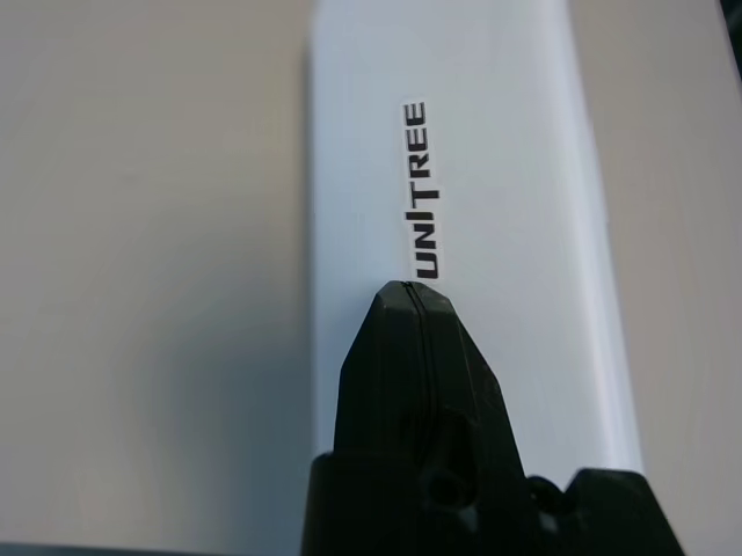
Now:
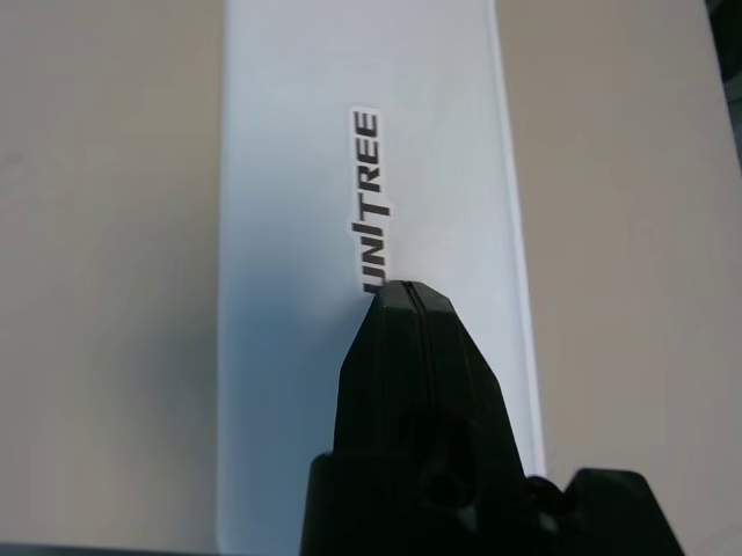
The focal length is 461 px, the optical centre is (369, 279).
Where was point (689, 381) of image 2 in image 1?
[719, 358]
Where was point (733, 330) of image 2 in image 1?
out of view
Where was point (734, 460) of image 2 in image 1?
out of view
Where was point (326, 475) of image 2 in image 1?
on the gripper
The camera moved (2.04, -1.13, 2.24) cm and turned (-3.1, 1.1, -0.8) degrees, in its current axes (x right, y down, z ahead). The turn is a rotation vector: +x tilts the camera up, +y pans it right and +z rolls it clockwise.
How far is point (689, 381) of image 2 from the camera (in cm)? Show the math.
Match in image 1: (719, 358)
Lens distortion: small
Corrected for the turn = (719, 358) rotated by (3.1, -1.1, 0.8) degrees = (702, 336)
Parallax in y = 336 - 381 = -45 px
Pixels from centre = 336 - 279 = 57 px
Depth = (focal length * move down - pixels from centre * move ahead) / parallax = (461 * (-1.13) - 57 * 2.24) / (-45) = (-520.93 - 127.68) / (-45) = -648.61 / (-45) = 14.4 cm
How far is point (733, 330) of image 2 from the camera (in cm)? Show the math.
Match in image 1: out of view, so can't triangulate
Depth by eye ~ 14.4 cm
